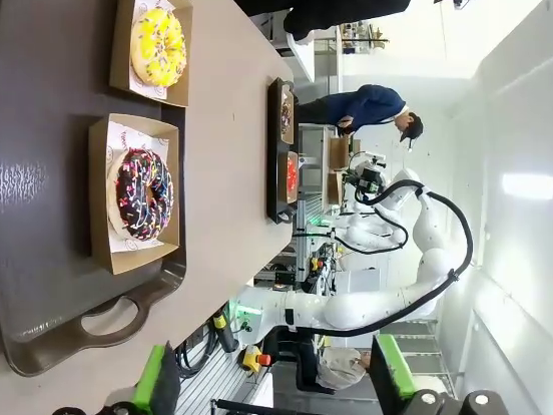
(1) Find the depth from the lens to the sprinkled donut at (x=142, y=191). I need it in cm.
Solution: 34.2 cm
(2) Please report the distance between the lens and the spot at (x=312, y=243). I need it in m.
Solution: 2.811 m
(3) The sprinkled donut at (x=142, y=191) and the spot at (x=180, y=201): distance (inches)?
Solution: 4.5 in
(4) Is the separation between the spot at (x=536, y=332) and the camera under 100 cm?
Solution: nope
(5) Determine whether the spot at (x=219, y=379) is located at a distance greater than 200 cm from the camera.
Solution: nope
